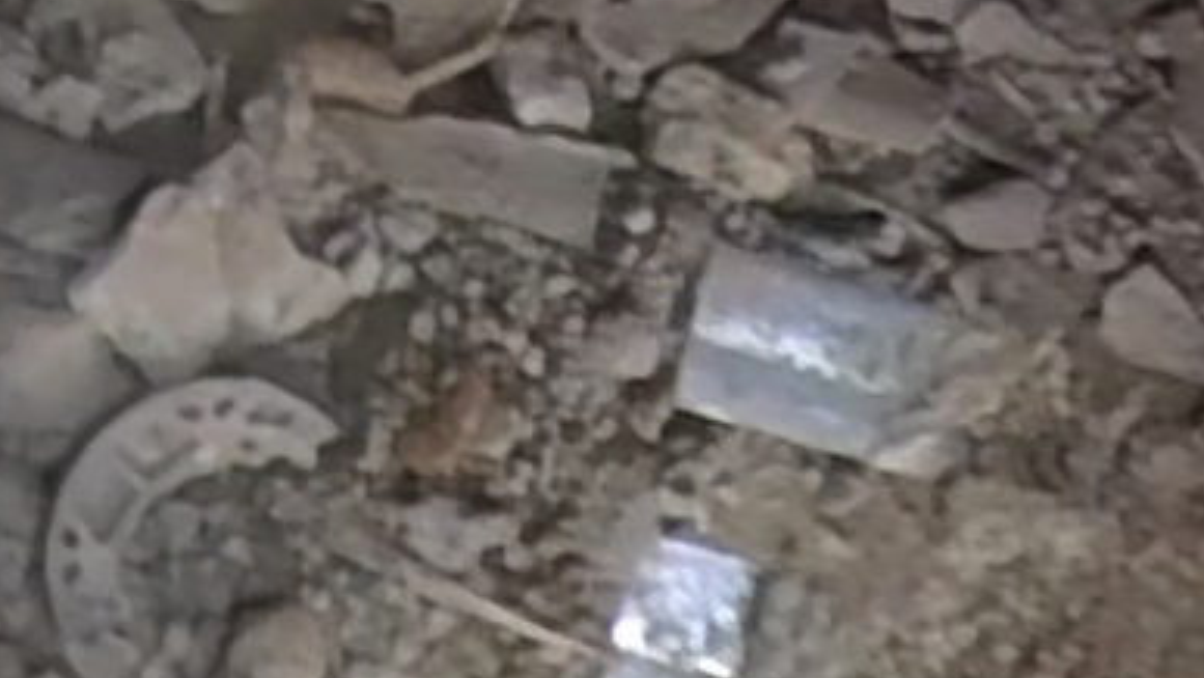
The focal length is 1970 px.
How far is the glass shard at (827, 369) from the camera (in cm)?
27.7
